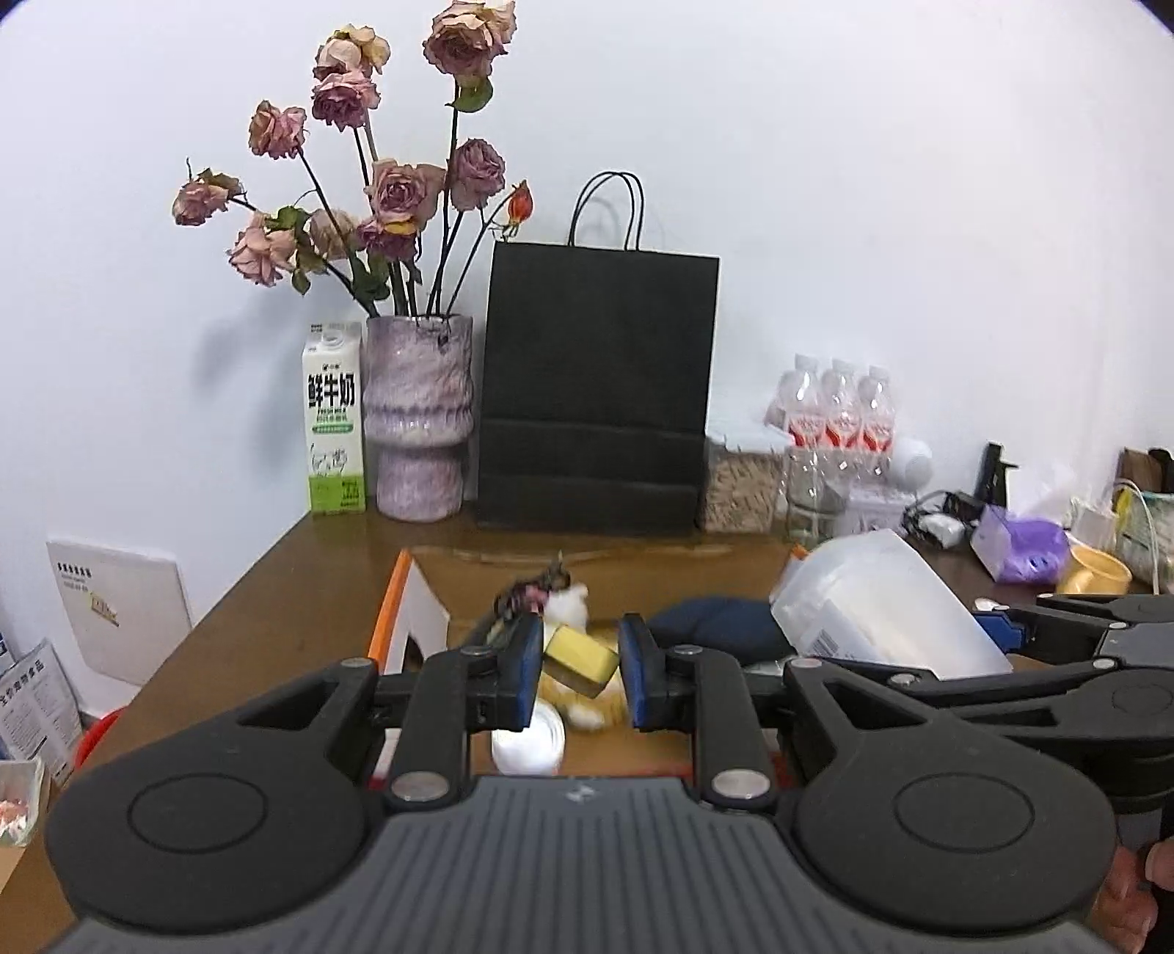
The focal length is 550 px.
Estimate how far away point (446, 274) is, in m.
0.642
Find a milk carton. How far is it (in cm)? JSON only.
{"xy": [332, 346], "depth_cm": 58.6}
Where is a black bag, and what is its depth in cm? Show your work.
Pixel: (596, 339)
Edge pixels: (486, 344), (710, 359)
Apparent span = sqrt((710 - 486)^2 + (359 - 344)^2) = 225 px
True span: about 24.7 cm
Distance = focal length * true span / apparent span = 550 * 24.7 / 225 = 60.4 cm
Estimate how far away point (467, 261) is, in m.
0.634
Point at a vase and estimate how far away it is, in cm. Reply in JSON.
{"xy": [417, 362], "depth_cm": 56.6}
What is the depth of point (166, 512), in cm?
73.4
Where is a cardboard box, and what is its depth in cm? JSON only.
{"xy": [438, 591], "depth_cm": 41.5}
